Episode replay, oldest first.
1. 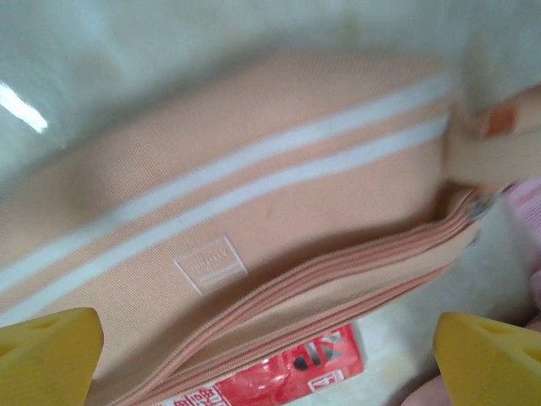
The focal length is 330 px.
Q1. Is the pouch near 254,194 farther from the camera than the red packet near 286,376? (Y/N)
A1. N

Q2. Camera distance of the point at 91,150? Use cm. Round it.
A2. 10 cm

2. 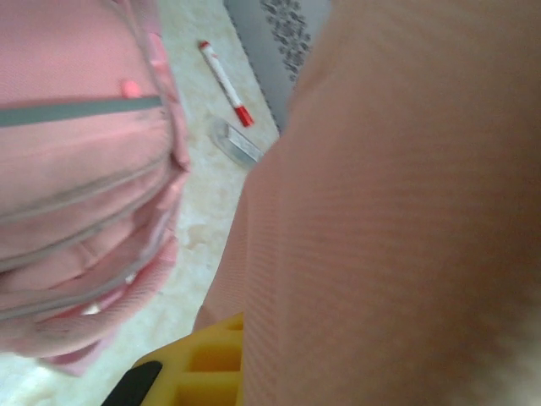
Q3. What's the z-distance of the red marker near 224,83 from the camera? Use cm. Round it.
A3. 53 cm

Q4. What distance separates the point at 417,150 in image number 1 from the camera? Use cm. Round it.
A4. 12 cm

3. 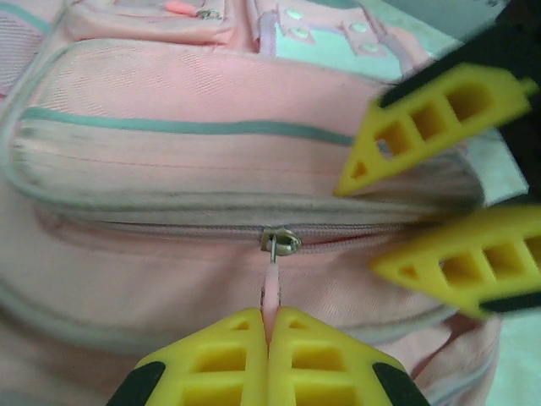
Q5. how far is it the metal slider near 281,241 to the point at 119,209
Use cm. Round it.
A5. 6 cm

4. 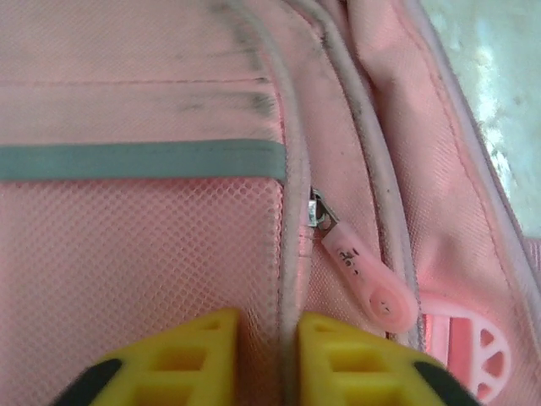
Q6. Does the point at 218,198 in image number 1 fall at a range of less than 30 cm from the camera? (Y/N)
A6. Y

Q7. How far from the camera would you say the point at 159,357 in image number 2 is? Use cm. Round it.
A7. 7 cm

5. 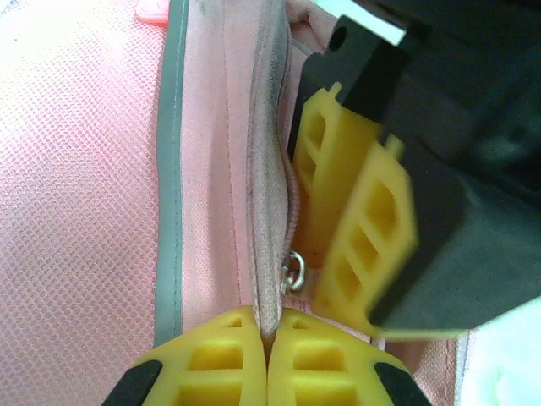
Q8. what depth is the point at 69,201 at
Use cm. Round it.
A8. 12 cm

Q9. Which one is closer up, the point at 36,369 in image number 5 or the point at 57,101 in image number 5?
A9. the point at 36,369 in image number 5

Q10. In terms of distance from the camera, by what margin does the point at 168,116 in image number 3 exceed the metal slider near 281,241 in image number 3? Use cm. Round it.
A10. 4 cm

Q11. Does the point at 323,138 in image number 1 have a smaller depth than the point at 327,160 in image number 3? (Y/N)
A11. Y

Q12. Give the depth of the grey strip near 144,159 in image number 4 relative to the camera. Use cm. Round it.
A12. 9 cm

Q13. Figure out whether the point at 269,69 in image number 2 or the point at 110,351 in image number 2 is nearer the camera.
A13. the point at 110,351 in image number 2

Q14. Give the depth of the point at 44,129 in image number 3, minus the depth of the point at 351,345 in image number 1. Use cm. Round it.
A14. -7 cm

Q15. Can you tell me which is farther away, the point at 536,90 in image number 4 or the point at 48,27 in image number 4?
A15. the point at 536,90 in image number 4

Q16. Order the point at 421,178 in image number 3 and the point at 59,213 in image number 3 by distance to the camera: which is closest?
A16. the point at 59,213 in image number 3

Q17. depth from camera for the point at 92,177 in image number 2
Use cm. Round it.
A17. 22 cm

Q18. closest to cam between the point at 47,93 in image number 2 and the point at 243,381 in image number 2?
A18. the point at 243,381 in image number 2

